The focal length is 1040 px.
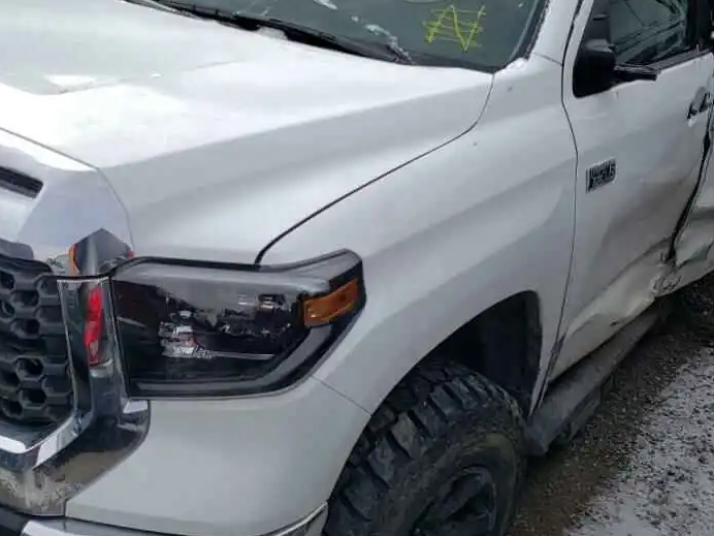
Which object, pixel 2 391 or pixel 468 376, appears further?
pixel 468 376

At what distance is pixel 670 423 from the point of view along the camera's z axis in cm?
409

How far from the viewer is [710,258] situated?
429 centimetres

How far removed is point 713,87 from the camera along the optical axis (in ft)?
12.0

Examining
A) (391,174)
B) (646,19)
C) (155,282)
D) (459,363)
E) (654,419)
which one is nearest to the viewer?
(155,282)

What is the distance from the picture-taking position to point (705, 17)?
361 centimetres

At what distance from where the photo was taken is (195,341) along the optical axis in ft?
5.98

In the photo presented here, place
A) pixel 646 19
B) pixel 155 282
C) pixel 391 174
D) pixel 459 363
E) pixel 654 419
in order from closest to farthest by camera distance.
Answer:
pixel 155 282
pixel 391 174
pixel 459 363
pixel 646 19
pixel 654 419

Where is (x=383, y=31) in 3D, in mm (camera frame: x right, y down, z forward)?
(69, -627, 2730)

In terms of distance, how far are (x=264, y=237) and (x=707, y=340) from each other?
11.6ft

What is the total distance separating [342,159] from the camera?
2136mm

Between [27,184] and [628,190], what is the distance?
1870 millimetres

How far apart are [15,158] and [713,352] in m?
3.74

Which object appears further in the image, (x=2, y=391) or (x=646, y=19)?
(x=646, y=19)

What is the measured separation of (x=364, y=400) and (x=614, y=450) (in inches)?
82.5

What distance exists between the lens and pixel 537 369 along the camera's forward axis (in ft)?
9.16

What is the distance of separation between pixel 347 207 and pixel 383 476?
0.58 m

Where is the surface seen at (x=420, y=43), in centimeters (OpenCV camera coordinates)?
(17, -59, 270)

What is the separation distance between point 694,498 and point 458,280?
180 cm

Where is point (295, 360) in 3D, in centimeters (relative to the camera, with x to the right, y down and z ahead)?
(-11, 17, 187)

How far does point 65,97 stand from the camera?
6.71 feet

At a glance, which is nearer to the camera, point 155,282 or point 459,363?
point 155,282

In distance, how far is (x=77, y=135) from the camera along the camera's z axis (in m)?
1.87
